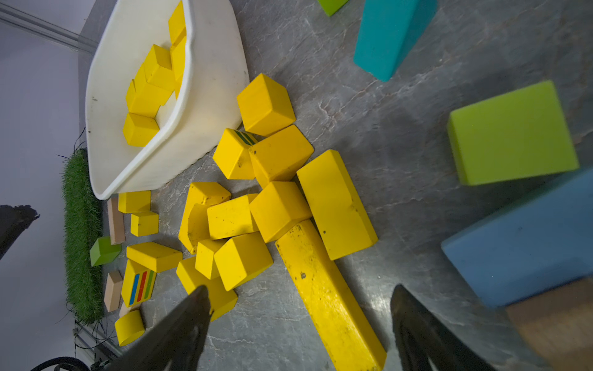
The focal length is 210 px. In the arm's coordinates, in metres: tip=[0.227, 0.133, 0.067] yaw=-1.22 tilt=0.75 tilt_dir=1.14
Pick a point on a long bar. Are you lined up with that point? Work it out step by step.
Long bar: pixel (327, 301)
Going straight down, the gripper lands at: (345, 263)
Gap right in the image ≈ -0.006 m
Gap up in the image ≈ -0.020 m
Image right, in the arm's axes = (cos(yaw), sin(yaw)) = (cos(-1.22), sin(-1.22)) = (0.344, -0.939)
Image up, in the arm's axes = (-sin(yaw), cos(yaw)) = (0.939, 0.344)
Move = gap right × image right + gap up × image up = -0.006 × (0.344, -0.939) + (-0.020) × (0.939, 0.344) = (-0.021, -0.001) m
New position = tip + move = (0.227, 0.133) + (-0.021, -0.001) = (0.206, 0.132) m
Distance to move = √((-0.021)² + (-0.001)²) = 0.021 m
Lined up (within 0.02 m)? 0.021 ≥ 0.02, so no
